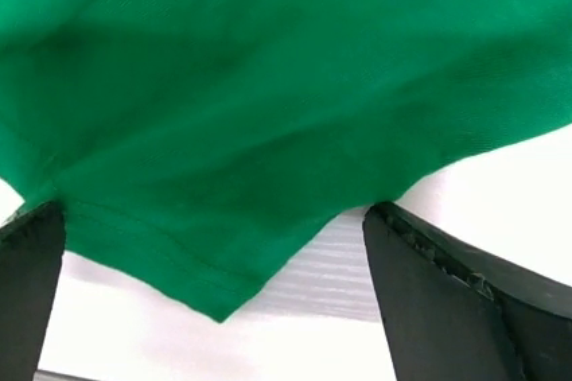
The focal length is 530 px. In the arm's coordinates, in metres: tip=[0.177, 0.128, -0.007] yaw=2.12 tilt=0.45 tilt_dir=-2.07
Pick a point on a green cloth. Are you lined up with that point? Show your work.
Green cloth: pixel (226, 22)
Going straight down, the gripper lands at: (212, 213)
Error right in the image ≈ 0.004 m
Error up in the image ≈ 0.055 m
Image right, in the arm's axes = (cos(yaw), sin(yaw)) = (cos(2.12), sin(2.12)) = (-0.522, 0.853)
Image up, in the arm's axes = (-sin(yaw), cos(yaw)) = (-0.853, -0.522)
Move = error right × image right + error up × image up = 0.004 × (-0.522, 0.853) + 0.055 × (-0.853, -0.522) = (-0.049, -0.025) m
New position = tip + move = (0.177, 0.128) + (-0.049, -0.025) = (0.128, 0.103) m
Length of the move = √((-0.049)² + (-0.025)²) = 0.055 m
Lined up (within 0.02 m)? 0.055 ≥ 0.02, so no
